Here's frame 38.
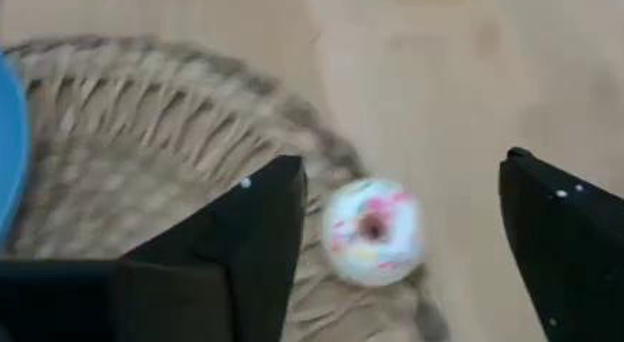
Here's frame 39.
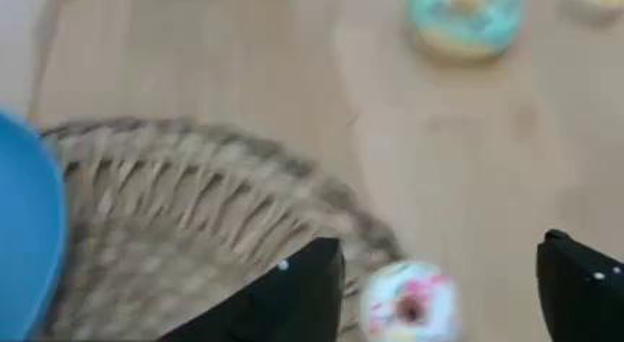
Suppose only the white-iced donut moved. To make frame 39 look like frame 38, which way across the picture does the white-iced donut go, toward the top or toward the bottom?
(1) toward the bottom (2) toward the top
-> (2) toward the top
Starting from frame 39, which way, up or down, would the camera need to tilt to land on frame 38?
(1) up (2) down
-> (2) down
